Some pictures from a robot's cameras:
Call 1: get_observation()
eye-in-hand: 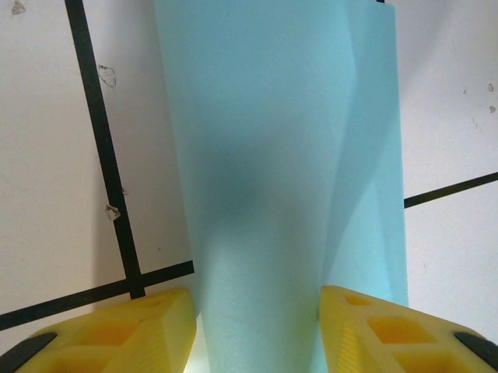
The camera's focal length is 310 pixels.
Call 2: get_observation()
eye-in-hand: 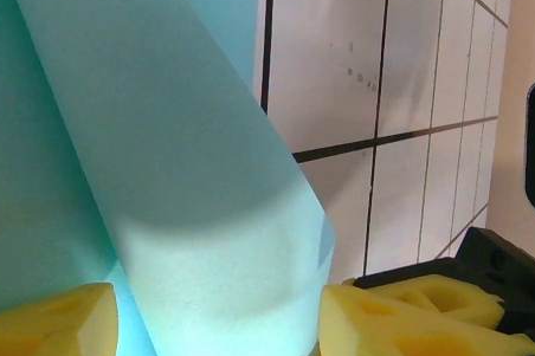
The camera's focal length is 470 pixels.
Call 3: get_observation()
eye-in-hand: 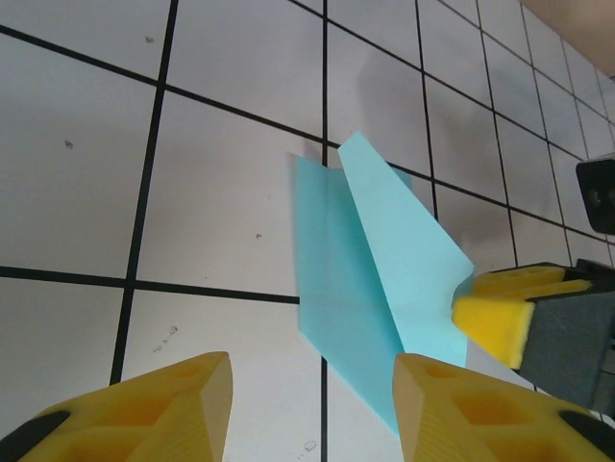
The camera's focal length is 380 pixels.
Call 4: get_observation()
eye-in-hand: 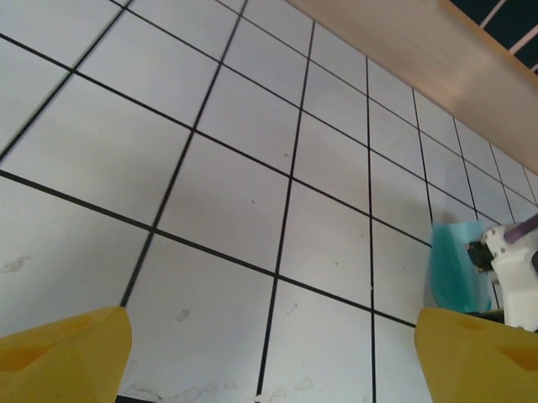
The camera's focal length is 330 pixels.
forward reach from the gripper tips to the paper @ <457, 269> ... 9 inches.
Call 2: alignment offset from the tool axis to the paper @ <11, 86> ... Left: 1 inch / up: 2 inches.
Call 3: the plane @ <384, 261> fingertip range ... 5 inches.
